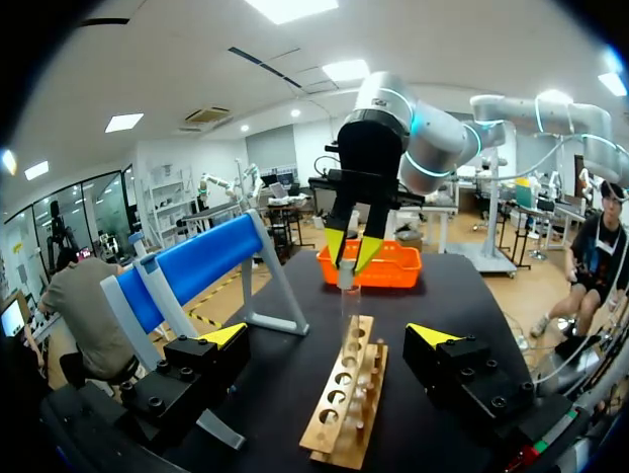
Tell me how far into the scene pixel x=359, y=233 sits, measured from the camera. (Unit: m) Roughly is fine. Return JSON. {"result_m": 3.5}
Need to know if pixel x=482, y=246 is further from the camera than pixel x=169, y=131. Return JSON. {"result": false}
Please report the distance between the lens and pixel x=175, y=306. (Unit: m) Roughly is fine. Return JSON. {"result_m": 0.2}
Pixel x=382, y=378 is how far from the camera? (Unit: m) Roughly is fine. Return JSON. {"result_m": 0.3}
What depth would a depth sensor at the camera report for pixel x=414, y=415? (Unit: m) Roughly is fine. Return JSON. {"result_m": 0.2}
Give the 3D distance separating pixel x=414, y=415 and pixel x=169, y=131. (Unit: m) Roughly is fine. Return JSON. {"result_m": 5.2}
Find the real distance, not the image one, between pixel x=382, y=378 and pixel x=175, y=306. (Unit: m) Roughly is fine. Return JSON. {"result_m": 0.3}
